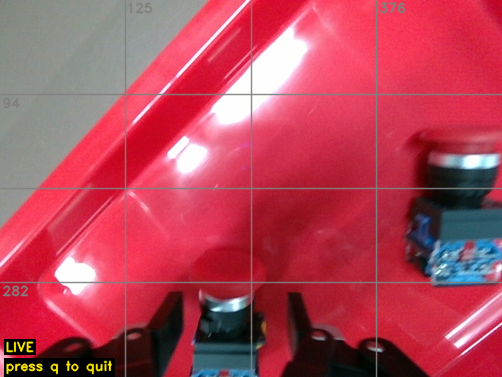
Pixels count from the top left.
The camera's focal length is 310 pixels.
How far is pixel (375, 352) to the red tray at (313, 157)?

9.5 centimeters.

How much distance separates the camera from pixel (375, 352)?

10.2 centimeters.

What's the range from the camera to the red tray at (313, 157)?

16.2 centimeters.

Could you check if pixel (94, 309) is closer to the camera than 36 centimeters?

Yes.

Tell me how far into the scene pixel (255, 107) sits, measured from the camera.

15.7 centimeters.

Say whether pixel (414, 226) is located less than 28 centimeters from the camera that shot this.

Yes.

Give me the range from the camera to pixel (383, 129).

16.0 centimeters.

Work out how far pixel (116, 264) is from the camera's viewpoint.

17.1 centimeters.

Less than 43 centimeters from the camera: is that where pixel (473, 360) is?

Yes.

